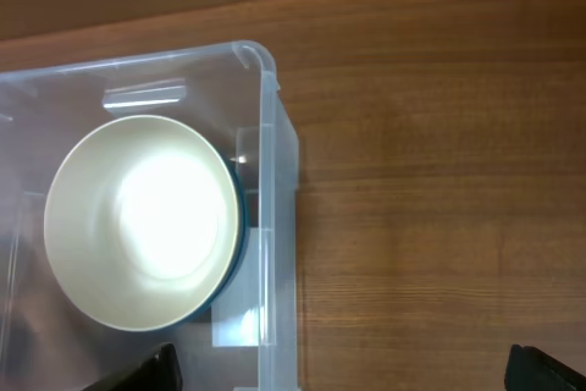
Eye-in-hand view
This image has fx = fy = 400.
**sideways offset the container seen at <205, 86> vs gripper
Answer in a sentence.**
I need to move sideways to line up with the container, and the move is 0.133 metres to the left.

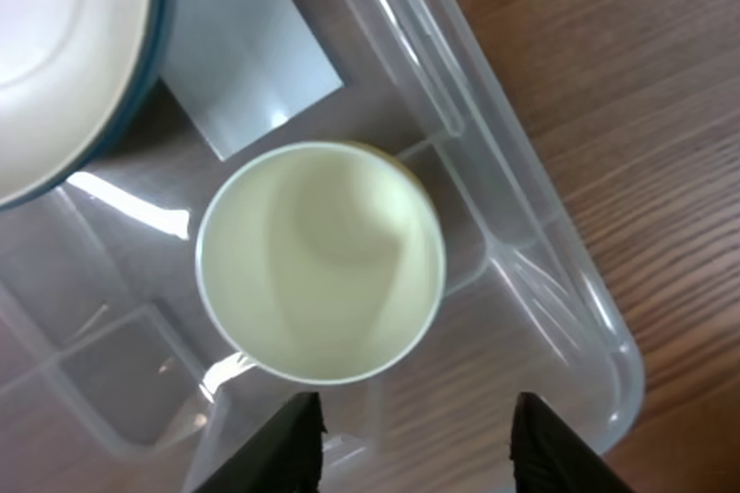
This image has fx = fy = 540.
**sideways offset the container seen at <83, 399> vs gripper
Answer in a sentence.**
I need to move sideways to line up with the container, and the move is 0.187 metres to the left.

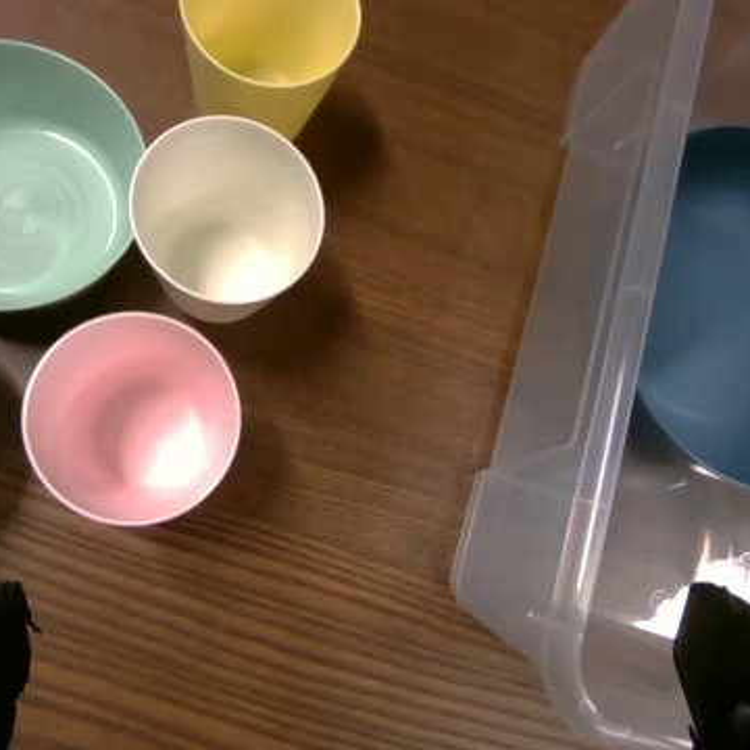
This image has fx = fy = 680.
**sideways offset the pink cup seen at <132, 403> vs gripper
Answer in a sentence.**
I need to move sideways to line up with the pink cup seen at <132, 403>, and the move is 0.105 metres to the left.

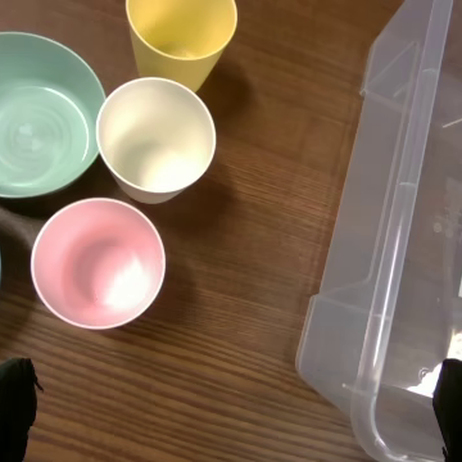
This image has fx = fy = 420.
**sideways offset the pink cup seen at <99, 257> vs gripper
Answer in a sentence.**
I need to move sideways to line up with the pink cup seen at <99, 257>, and the move is 0.106 metres to the left.

